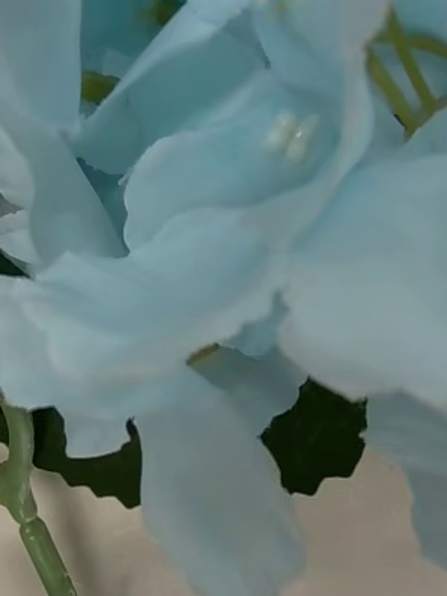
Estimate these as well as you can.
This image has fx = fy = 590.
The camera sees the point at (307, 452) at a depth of 88 millimeters.
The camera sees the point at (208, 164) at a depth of 67 millimeters.
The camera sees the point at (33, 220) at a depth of 70 millimeters.
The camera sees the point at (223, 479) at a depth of 69 millimeters.
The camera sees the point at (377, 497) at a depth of 147 millimeters.
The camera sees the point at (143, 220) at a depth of 67 millimeters.
